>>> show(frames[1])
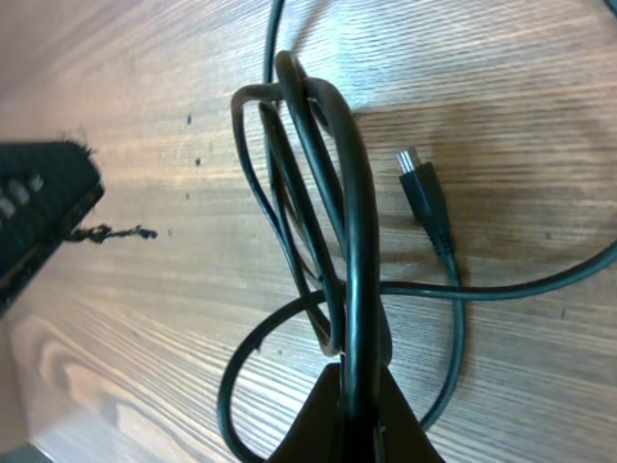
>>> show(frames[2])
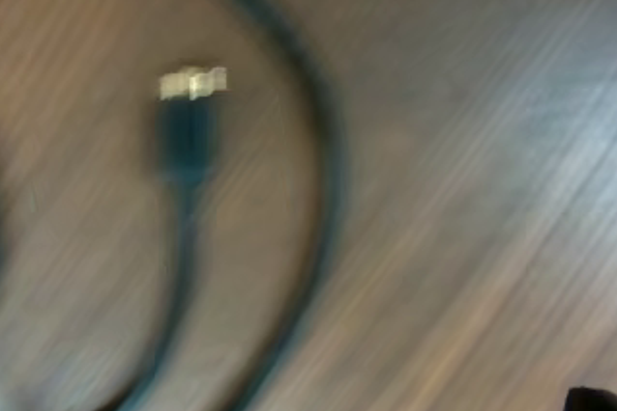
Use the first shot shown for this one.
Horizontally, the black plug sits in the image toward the right.
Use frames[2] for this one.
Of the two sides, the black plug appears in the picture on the left.
